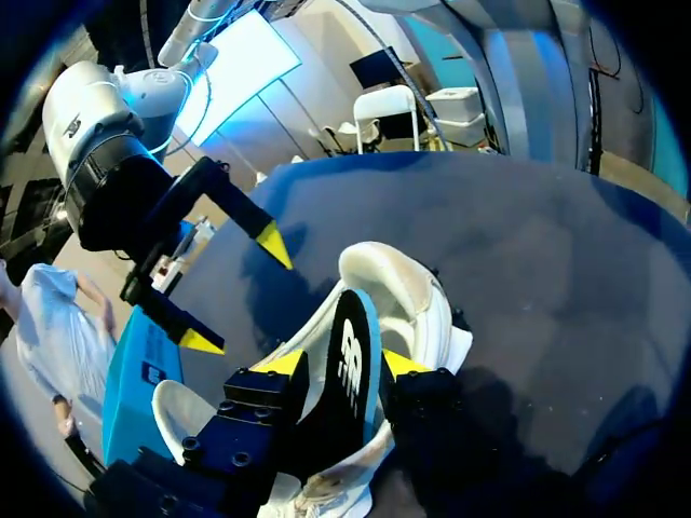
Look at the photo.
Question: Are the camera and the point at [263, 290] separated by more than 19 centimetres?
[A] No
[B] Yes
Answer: B

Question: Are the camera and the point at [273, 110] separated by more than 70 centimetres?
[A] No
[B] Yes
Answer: B

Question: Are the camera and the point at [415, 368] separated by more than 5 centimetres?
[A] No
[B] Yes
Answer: B

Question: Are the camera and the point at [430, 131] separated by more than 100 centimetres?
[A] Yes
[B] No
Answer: A

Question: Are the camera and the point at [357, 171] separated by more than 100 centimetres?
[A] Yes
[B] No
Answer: B

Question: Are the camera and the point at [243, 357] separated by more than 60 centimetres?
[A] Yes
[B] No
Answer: B

